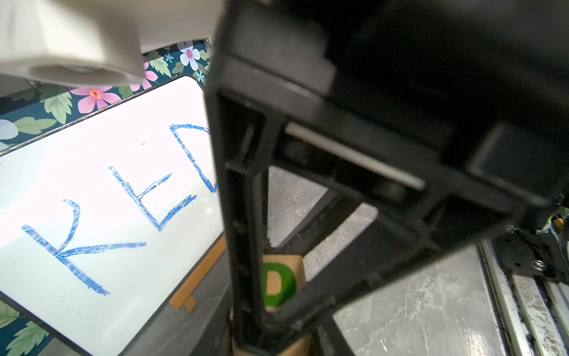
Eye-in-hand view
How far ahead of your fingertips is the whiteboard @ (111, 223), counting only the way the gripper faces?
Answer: 18.9 centimetres.
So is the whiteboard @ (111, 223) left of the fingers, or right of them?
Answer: Left, that's it.
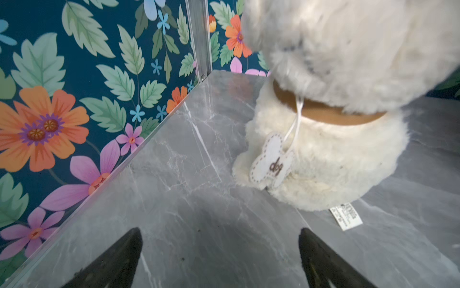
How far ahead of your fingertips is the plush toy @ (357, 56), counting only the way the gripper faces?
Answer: 1.9 centimetres.
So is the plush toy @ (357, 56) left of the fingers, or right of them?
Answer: Right, that's it.
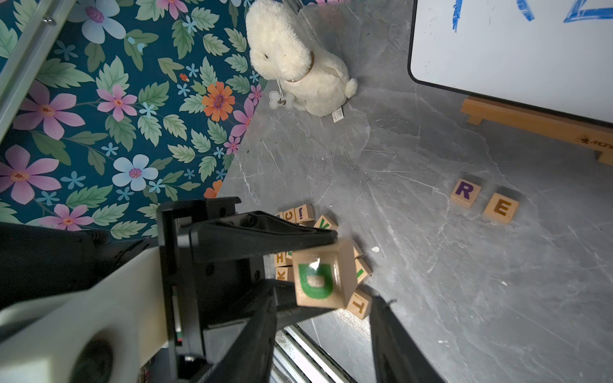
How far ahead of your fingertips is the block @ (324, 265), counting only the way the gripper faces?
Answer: 2.2 centimetres.
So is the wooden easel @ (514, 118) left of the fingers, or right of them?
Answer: Right, that's it.
